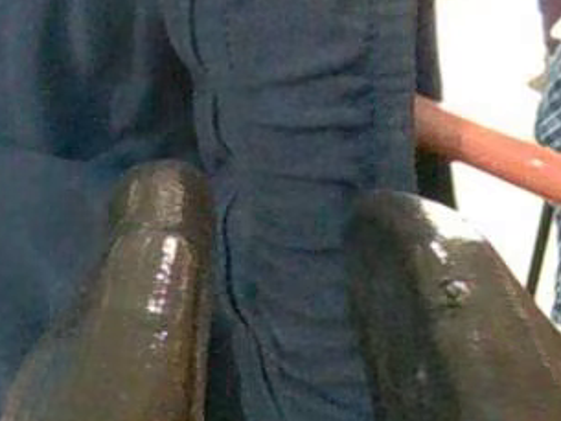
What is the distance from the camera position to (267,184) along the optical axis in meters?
0.126

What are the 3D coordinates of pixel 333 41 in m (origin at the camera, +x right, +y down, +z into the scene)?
(0.008, -0.027, 0.116)

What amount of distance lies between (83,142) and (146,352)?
0.333 feet

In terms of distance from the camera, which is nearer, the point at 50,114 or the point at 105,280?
the point at 105,280

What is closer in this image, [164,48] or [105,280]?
[105,280]

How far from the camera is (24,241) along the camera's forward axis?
0.532 feet

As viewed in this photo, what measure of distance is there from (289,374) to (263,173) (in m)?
0.037

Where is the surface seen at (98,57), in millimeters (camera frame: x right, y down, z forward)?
(-37, -31, 148)

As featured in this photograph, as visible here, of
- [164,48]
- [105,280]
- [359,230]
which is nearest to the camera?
[105,280]

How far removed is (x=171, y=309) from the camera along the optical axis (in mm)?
67

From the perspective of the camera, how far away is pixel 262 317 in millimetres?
135

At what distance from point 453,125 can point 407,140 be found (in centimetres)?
1.2

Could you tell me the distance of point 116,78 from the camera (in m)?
0.149

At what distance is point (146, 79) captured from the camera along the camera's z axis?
14.7cm

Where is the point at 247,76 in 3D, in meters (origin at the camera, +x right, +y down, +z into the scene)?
(-0.006, -0.022, 0.122)

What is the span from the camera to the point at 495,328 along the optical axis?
67 mm

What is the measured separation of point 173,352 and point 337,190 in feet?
0.204

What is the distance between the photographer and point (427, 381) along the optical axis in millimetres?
68

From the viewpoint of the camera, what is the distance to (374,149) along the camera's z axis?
119mm

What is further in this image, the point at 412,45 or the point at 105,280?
the point at 412,45

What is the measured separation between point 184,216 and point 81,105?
7.9 centimetres

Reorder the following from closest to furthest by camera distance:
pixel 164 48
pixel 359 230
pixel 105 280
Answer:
pixel 105 280, pixel 359 230, pixel 164 48

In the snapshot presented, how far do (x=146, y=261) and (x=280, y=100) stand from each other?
0.181ft
